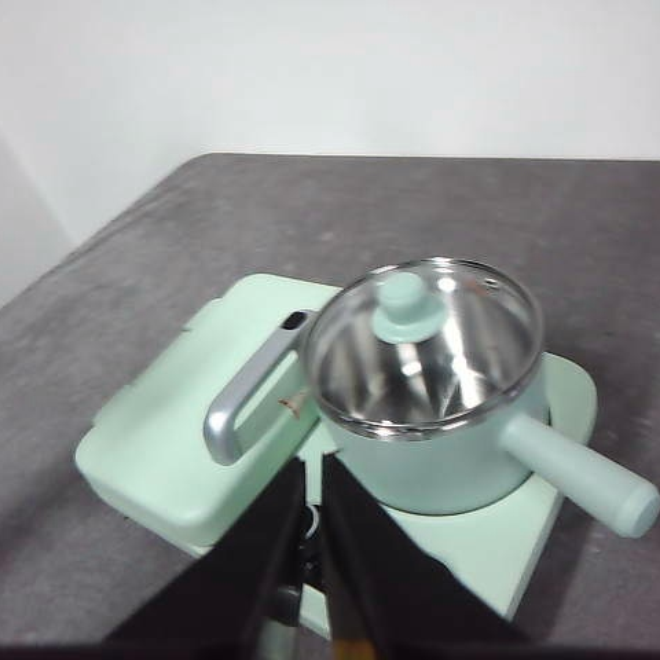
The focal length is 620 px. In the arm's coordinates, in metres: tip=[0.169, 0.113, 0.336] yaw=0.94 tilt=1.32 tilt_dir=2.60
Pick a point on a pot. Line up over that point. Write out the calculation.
Pot: at (444, 455)
Spot straight below the gripper: below the picture
Error right in the picture ~ 0.019 m
Error up in the picture ~ 0.166 m
Picture right, in the arm's axes = (cos(yaw), sin(yaw)) = (cos(0.94), sin(0.94)) = (0.590, 0.808)
Picture up, in the arm's axes = (-sin(yaw), cos(yaw)) = (-0.808, 0.590)
Move = error right * picture right + error up * picture up = 0.019 * (0.590, 0.808) + 0.166 * (-0.808, 0.590) = (-0.123, 0.113) m
New position = tip + move = (0.169, 0.113) + (-0.123, 0.113) = (0.046, 0.226) m
Distance to move = sqrt((-0.123)**2 + 0.113**2) = 0.167 m
Lined up before the move (within 0.02 m)? 0.167 >= 0.02, so no
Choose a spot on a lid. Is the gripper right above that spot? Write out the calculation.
Lid: at (424, 345)
Spot straight below the gripper: below the picture
Error right in the picture ~ 0.023 m
Error up in the picture ~ 0.228 m
Picture right, in the arm's axes = (cos(yaw), sin(yaw)) = (cos(0.94), sin(0.94)) = (0.590, 0.808)
Picture up, in the arm's axes = (-sin(yaw), cos(yaw)) = (-0.808, 0.590)
Move = error right * picture right + error up * picture up = 0.023 * (0.590, 0.808) + 0.228 * (-0.808, 0.590) = (-0.171, 0.153) m
New position = tip + move = (0.169, 0.113) + (-0.171, 0.153) = (-0.002, 0.266) m
Distance to move = sqrt((-0.171)**2 + 0.153**2) = 0.229 m
Lined up (within 0.02 m)? 0.229 >= 0.02, so no
